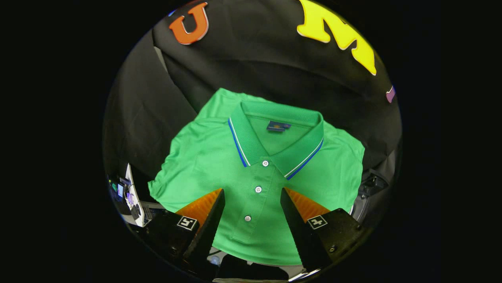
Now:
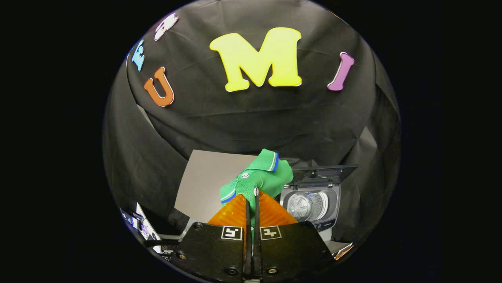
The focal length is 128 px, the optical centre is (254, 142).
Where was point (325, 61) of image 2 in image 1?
out of view
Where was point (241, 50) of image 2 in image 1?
out of view
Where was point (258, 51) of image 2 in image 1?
out of view
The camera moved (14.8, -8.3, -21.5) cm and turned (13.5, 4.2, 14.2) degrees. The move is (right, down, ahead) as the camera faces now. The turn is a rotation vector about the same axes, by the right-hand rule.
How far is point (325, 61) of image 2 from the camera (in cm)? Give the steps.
Match in image 1: out of view, so can't triangulate
Depth ≈ 35.8 cm
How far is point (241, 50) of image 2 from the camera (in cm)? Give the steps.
Match in image 1: out of view, so can't triangulate
Depth ≈ 37.0 cm
